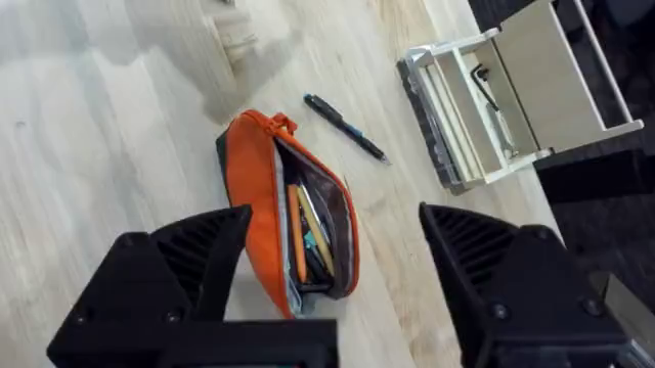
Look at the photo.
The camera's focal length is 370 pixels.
Prompt: Where along the depth axis is the spot at <278, 219>, counting from the camera? Answer in centimeters. Tell me briefly.
Response: The spot at <278, 219> sits 36.9cm from the camera.

Prompt: Tell me how far into the scene the spot at <348, 45> sits, measured from the camera. Answer in centimeters. Tell me briefly.
Response: Measured from the camera, the spot at <348, 45> is 51.6cm away.

Prompt: Need to know if the spot at <83, 115> is further from the camera than the spot at <328, 61>.
Response: nope

Prompt: Estimate how far from the lens the spot at <228, 30> is. Answer in centimeters. Tell me briefly.
Response: Along the camera's viewing axis, the spot at <228, 30> is 46.2cm out.

Prompt: Looking at this photo, what's the depth of the spot at <301, 250>? Answer in centimeters. Tell me briefly.
Response: Along the camera's viewing axis, the spot at <301, 250> is 41.9cm out.

Prompt: What's the camera depth reading for the spot at <618, 67>? Answer in centimeters. Tell me briefly.
Response: The spot at <618, 67> is at a depth of 207.9cm.

Prompt: Estimate the distance that separates the spot at <618, 67> and the spot at <228, 30>. Answer in centimeters. Tell me briefly.
Response: Between the spot at <618, 67> and the spot at <228, 30>, the distance is 239.9cm.

